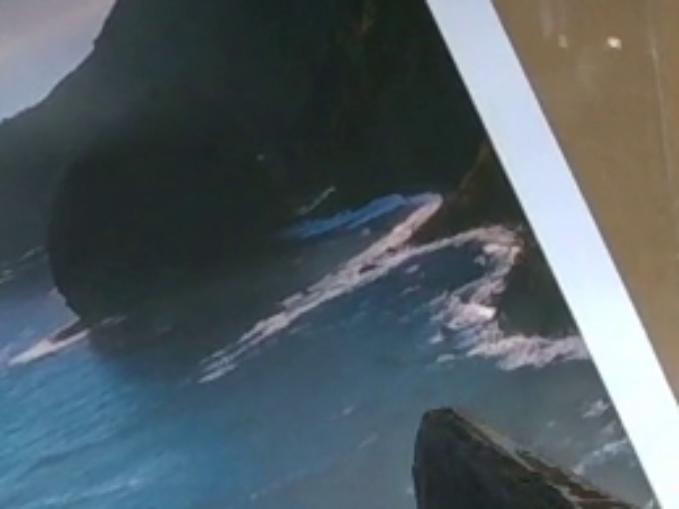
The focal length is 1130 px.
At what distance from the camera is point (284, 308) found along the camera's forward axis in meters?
0.322

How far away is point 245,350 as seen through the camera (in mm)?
321

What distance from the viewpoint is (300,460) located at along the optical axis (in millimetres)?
329

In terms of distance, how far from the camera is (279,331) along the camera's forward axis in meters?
0.323

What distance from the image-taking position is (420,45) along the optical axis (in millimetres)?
322

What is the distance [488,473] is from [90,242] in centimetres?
20.3

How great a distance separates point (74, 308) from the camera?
0.309 meters

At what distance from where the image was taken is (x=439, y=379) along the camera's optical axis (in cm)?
33.5

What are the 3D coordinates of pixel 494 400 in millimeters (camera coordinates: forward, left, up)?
(339, -43, -42)

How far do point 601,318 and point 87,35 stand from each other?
0.168 meters

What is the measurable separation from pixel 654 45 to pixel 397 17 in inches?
2.94

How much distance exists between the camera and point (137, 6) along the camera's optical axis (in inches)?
11.93

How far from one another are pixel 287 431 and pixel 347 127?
0.088 metres

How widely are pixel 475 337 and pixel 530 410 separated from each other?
0.028 metres

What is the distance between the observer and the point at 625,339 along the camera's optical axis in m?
0.345

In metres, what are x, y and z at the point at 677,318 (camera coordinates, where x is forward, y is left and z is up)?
(0.349, -0.096, -0.019)

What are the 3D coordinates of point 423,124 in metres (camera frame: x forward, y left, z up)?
(0.325, -0.022, 0.036)
